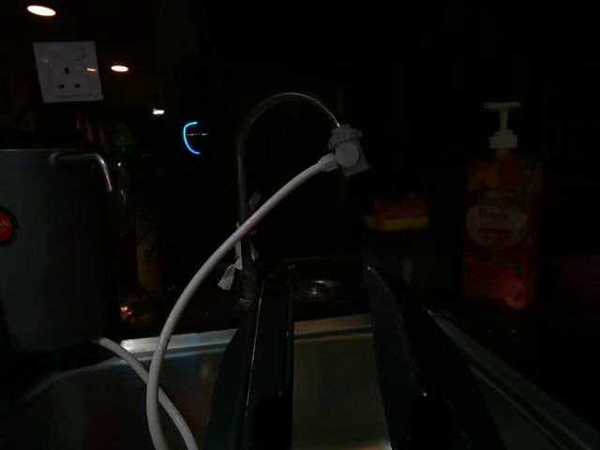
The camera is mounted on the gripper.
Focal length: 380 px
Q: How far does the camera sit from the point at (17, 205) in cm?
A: Depth: 39.8 centimeters.
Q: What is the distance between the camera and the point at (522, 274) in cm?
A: 47.0 centimeters from the camera.
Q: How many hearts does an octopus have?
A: Three hearts.
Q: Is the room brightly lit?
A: No, the room is very dark.
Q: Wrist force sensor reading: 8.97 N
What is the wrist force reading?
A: The wrist force reading is 8.97 N.
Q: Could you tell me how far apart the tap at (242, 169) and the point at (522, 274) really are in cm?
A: Approximately 38.6 centimeters.
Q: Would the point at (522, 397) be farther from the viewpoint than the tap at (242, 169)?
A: no
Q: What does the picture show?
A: It shows a dimly lit kitchen sink with a curved tap, a white hose attached to it, and a pump bottle to the right.
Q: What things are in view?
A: A curved tap, a white hose, a metal sink, a pump bottle, a wall socket, a dark container with a spout and dark gripper jaws are in view.
